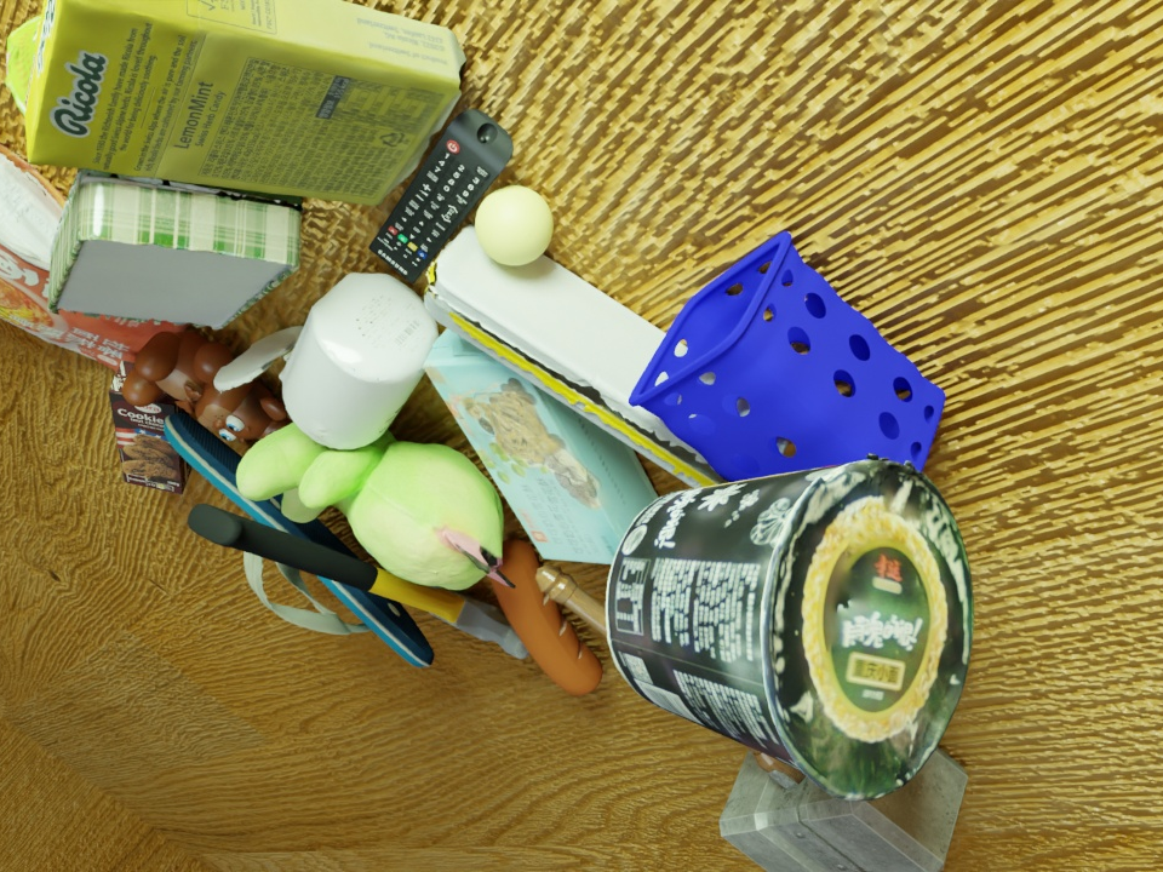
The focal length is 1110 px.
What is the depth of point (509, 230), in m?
0.547
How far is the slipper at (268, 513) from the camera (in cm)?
90.5
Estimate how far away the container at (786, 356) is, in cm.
53.0
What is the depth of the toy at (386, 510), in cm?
76.2
